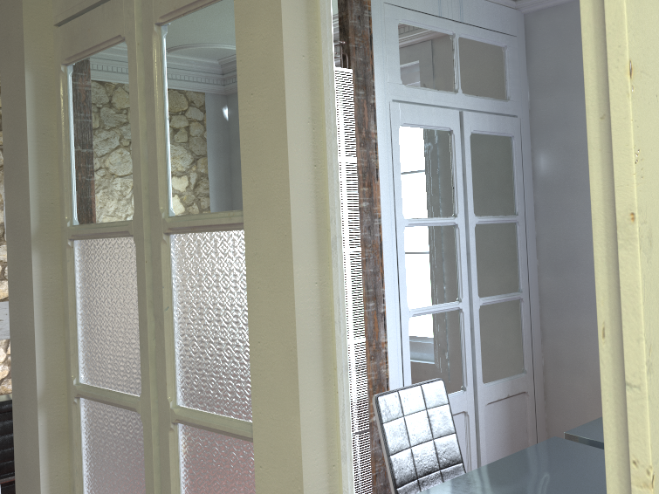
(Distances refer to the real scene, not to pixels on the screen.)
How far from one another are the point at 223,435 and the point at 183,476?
0.67 ft

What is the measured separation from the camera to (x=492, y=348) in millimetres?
4116

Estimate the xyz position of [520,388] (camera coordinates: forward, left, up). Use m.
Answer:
(4.26, -1.06, -0.78)

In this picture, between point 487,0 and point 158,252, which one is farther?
point 487,0

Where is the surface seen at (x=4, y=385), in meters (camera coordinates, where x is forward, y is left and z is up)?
(5.34, 2.17, -0.92)

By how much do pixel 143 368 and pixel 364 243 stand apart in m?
1.71

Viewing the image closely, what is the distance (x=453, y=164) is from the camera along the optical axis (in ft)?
12.9

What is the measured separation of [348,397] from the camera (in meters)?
1.40

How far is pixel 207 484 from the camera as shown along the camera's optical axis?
1724 mm

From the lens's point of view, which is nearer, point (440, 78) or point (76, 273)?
point (76, 273)

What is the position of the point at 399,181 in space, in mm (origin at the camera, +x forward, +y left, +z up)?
(3630, -330, 308)

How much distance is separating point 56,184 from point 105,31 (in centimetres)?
48

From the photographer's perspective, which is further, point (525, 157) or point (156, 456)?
point (525, 157)

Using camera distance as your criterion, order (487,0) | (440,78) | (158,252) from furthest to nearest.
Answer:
(440,78)
(487,0)
(158,252)

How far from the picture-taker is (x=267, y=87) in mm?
1353

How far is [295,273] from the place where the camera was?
52.2 inches

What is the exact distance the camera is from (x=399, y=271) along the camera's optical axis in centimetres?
362

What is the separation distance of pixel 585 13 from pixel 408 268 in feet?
10.6

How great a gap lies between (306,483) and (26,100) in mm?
1379

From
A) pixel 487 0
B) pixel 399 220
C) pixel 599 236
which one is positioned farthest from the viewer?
pixel 487 0

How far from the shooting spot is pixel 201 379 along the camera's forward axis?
1.72 meters

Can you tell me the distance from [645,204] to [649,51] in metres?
0.10

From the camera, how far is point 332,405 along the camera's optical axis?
138cm
